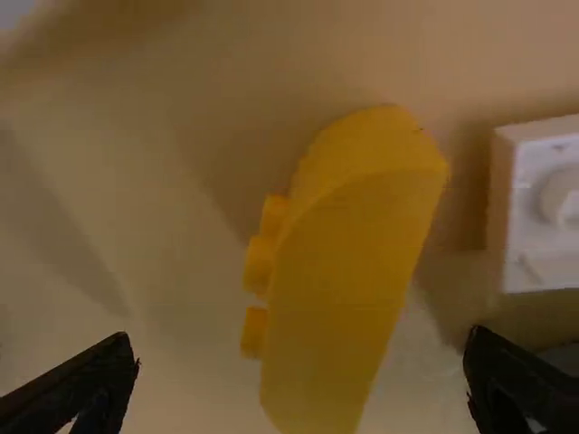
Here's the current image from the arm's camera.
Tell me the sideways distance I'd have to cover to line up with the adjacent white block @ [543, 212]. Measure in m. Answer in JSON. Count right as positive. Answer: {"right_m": 0.045}
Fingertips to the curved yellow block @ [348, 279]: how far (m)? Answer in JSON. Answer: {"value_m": 0.050}
